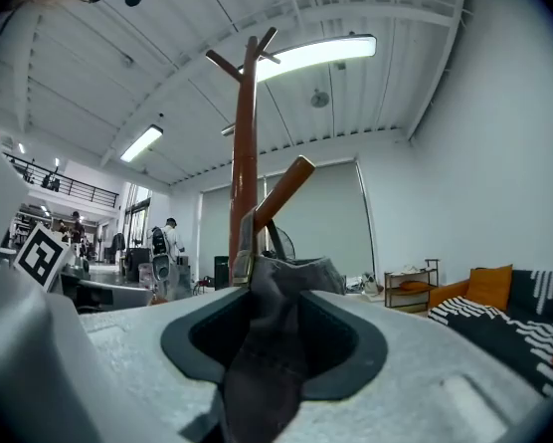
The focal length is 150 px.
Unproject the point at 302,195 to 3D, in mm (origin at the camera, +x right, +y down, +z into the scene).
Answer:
(462, -454, 2589)

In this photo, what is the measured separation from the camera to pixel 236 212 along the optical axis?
160 mm

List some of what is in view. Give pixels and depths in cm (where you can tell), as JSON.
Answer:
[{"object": "cap", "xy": [280, 303]}, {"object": "peg", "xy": [284, 188], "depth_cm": 11.6}]

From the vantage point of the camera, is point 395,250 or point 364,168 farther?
point 364,168

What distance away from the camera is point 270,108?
5.521ft

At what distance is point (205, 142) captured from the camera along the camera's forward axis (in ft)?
7.336

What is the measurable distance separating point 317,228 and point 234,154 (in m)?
2.362

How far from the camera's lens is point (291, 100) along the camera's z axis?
1.566m

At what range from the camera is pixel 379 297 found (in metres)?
1.727

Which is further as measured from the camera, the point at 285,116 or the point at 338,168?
the point at 338,168

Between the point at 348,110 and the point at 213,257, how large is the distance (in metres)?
3.563

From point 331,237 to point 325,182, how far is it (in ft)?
3.081

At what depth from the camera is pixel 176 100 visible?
1344 mm

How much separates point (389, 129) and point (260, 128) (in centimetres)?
217.8

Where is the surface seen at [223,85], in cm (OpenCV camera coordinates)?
(-60.9, -153.8, 129.0)

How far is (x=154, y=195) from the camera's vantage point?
4121 mm

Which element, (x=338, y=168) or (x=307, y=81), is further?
(x=338, y=168)

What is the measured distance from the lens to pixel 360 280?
6.558ft
